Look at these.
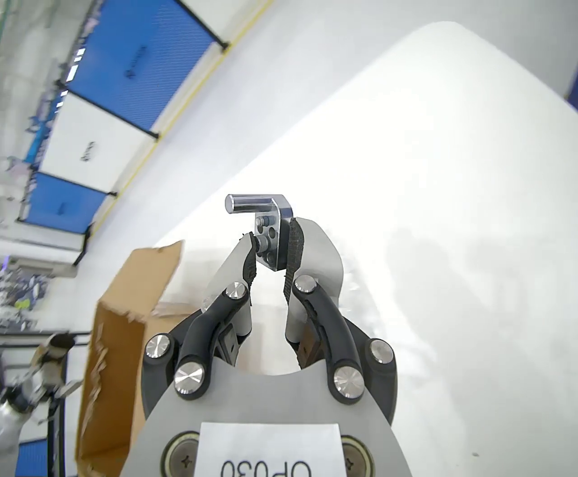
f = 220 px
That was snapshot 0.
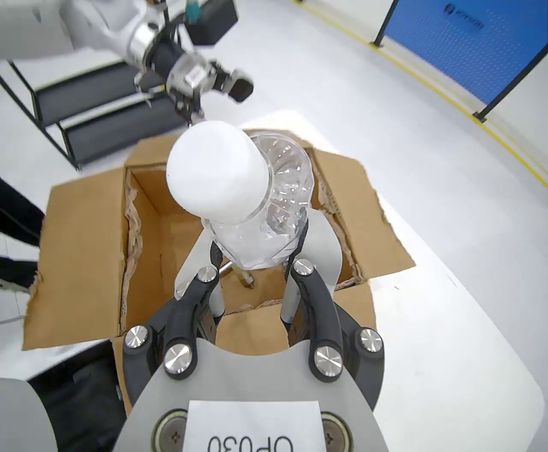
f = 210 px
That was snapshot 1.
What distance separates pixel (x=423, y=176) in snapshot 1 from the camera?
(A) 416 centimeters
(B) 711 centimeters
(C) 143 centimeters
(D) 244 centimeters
(C) 143 centimeters
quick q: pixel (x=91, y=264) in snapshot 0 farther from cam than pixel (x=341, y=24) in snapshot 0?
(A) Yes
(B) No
(A) Yes
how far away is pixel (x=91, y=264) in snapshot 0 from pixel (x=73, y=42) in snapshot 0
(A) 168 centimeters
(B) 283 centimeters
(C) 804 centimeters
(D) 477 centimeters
(B) 283 centimeters
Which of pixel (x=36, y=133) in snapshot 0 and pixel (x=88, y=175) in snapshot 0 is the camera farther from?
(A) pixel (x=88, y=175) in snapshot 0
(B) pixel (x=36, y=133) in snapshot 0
(A) pixel (x=88, y=175) in snapshot 0
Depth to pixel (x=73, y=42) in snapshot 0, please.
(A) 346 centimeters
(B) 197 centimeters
(B) 197 centimeters
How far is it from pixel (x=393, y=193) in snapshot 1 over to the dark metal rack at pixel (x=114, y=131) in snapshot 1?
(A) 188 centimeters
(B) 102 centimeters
(A) 188 centimeters
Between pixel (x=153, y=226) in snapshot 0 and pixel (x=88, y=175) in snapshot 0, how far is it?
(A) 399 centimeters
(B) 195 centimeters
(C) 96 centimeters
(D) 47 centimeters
(B) 195 centimeters
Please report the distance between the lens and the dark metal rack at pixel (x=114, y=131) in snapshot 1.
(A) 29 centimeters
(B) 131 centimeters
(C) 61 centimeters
(B) 131 centimeters
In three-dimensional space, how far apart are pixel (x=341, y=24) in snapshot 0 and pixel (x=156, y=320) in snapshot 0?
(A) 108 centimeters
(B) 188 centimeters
(B) 188 centimeters
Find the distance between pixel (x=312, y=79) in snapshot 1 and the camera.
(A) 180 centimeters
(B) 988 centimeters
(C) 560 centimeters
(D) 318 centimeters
(A) 180 centimeters
